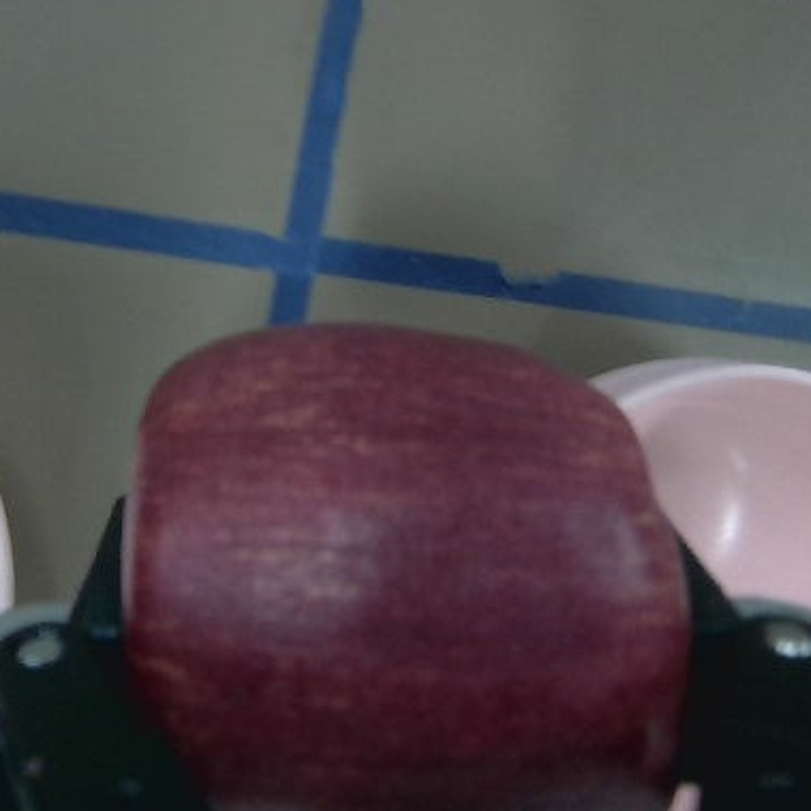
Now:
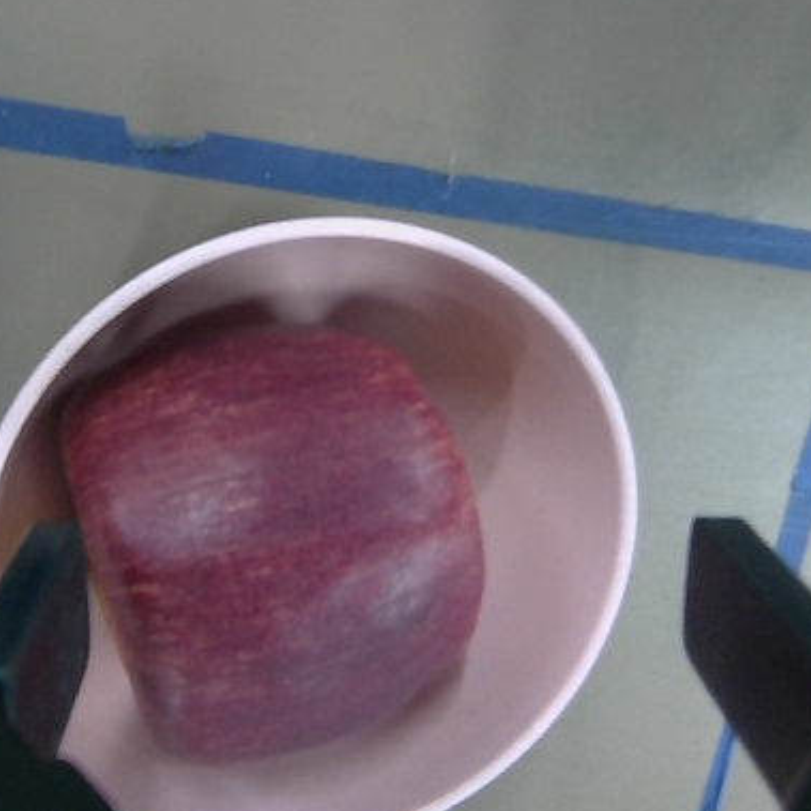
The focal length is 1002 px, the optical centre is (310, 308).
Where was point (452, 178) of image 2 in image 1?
[746, 303]
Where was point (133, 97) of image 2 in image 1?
[507, 247]
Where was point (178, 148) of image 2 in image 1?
[537, 285]
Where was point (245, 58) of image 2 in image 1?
[592, 216]
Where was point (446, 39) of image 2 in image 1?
[747, 197]
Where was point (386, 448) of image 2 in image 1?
moved
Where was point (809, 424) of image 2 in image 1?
out of view
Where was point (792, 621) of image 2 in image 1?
on the gripper
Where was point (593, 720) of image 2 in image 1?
out of view
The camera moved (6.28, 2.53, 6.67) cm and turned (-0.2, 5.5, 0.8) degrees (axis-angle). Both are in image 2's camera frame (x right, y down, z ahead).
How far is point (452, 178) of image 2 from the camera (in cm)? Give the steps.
In image 1: (746, 303)
Lens distortion: small
Corrected for the turn = (746, 303) rotated by (0.2, -5.5, -0.8) degrees = (636, 295)
Parallax in x = 636 − 452 = 184 px
Pixels from centre = 636 − 310 = 326 px
Depth = (focal length × move right − pixels from centre × move ahead) ÷ parallax = (1002 × 6.28 − 326 × 6.67) ÷ 184 = (6292.56 − 2174.42) ÷ 184 = 4118.14 ÷ 184 = 22.4 cm
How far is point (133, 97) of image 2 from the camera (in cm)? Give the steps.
In image 1: (507, 247)
Lens distortion: small
Corrected for the turn = (507, 247) rotated by (0.2, -5.5, -0.8) degrees = (408, 242)
Parallax in x = 408 − 133 = 275 px
Pixels from centre = 408 − 310 = 98 px
Depth = (focal length × move right − pixels from centre × move ahead) ÷ parallax = (1002 × 6.28 − 98 × 6.67) ÷ 275 = (6292.56 − 653.66) ÷ 275 = 5638.9 ÷ 275 = 20.5 cm
